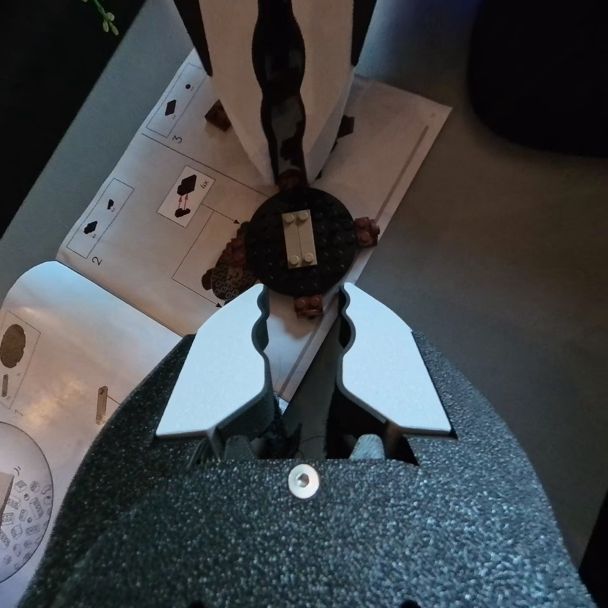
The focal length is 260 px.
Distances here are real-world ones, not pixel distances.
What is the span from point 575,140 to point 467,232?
0.07 metres

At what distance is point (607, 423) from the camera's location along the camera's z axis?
0.13 metres

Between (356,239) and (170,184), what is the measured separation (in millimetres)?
125

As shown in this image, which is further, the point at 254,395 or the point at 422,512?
the point at 254,395

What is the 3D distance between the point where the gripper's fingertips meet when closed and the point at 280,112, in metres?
0.12

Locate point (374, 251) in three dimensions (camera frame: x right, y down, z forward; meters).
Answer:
(0.041, -0.031, 0.149)

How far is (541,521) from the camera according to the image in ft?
0.15

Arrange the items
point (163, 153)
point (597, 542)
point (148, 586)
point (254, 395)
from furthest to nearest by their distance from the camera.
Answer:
point (163, 153) > point (597, 542) > point (254, 395) > point (148, 586)

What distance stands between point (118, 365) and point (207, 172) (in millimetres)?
129

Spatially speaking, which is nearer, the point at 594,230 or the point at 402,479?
the point at 402,479

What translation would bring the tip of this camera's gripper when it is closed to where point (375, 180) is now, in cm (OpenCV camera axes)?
(4.3, -6.6, 1.0)

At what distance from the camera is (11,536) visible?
0.14 metres

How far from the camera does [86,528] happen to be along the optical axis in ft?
0.15

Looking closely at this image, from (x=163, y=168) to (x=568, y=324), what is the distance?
256mm

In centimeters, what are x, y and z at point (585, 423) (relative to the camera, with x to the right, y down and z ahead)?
(14.2, 6.0, 12.8)

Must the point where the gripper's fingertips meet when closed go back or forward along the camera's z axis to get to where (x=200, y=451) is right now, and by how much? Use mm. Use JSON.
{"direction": "back", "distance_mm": 85}

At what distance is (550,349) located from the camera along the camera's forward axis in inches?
5.28

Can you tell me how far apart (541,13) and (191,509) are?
0.27m

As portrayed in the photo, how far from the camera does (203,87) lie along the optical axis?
173mm

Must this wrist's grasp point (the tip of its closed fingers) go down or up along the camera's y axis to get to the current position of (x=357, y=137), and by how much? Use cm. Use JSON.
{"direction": "up", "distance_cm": 9.5}

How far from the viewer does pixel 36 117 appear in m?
0.16

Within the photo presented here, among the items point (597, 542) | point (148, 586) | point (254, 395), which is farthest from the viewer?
point (597, 542)

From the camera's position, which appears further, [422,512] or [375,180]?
[375,180]

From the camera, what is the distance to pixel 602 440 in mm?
127

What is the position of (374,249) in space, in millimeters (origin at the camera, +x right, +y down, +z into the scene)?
(41, -32, 149)

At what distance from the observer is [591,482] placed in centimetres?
12.5

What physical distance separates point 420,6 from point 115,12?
8.04 inches
